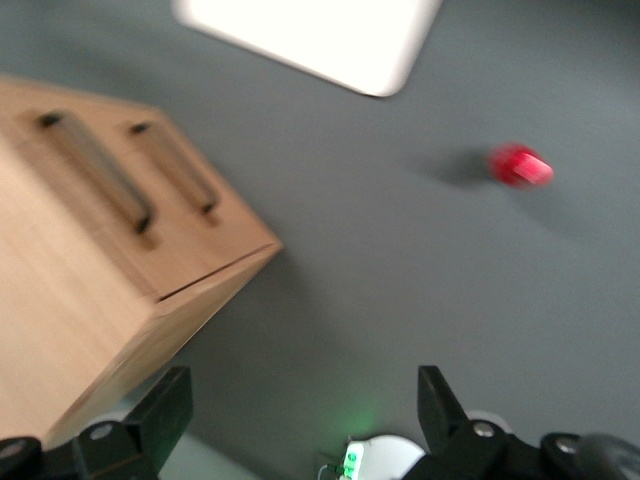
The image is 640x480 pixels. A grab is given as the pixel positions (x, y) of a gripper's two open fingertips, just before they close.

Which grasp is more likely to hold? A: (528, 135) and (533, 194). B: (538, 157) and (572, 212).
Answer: A

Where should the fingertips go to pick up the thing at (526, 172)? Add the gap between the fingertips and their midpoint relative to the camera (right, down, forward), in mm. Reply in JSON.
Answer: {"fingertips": [[505, 141], [542, 194]], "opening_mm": 85, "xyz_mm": [261, -95, 502]}

